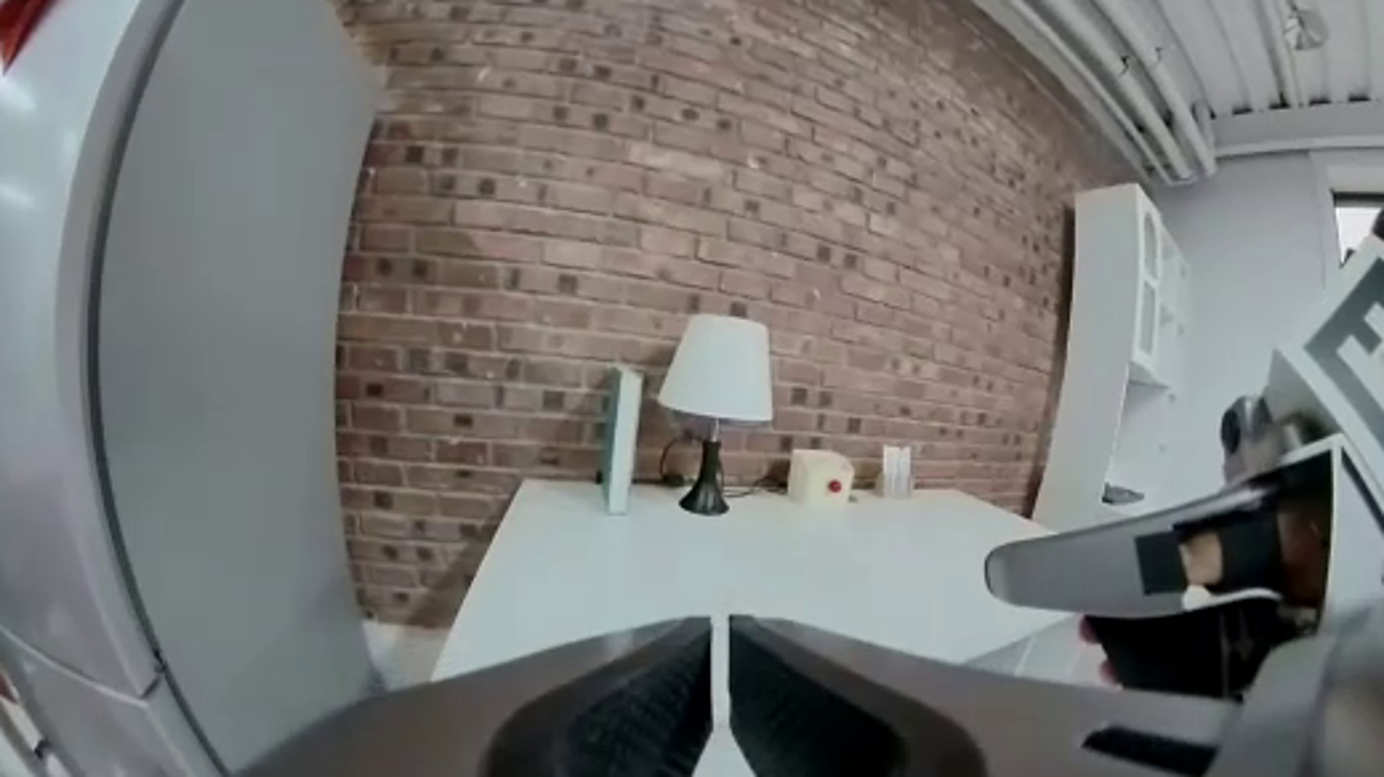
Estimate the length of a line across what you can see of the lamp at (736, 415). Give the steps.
Physical size ~ 14.4 cm
Opposite edges: (682, 415), (770, 415)
Size in pixels = 770 - 682 = 88 px
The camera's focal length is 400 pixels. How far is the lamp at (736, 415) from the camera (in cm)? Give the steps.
Distance from the camera = focal length * physical size / size in pixels = 400 * 14.4 / 88 = 65.5 cm
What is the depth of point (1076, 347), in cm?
114.1
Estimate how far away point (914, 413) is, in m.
1.04
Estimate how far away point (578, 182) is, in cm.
67.0
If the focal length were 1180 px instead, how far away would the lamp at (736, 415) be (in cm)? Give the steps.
Distance from the camera = focal length * physical size / size in pixels = 1180 * 14.4 / 88 = 193.1 cm
